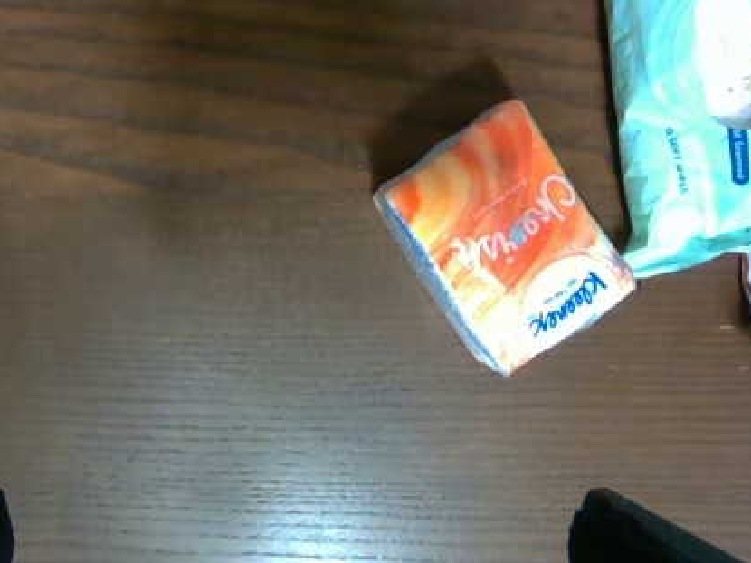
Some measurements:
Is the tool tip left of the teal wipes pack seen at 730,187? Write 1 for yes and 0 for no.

1

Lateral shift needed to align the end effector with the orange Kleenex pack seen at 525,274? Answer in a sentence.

The TCP must translate sideways to align with the orange Kleenex pack seen at 525,274, by 7.3 cm right.

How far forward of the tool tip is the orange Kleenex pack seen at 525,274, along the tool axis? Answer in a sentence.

The remaining forward travel before the fingers are even with the orange Kleenex pack seen at 525,274 is 9.8 cm.

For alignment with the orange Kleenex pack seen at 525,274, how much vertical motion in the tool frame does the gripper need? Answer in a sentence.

In the gripper's frame, the orange Kleenex pack seen at 525,274 sits relative to its pointing line, up or down, at 0.3 cm up.

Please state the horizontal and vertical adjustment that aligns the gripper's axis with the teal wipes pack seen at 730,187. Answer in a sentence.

The sideways and vertical offset from the gripper's axis to the teal wipes pack seen at 730,187 is 13.6 cm right and 2.8 cm up.

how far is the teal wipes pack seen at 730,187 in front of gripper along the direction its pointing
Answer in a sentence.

Moving straight along its axis, the tool tip reaches the level of the teal wipes pack seen at 730,187 after 10.8 cm.

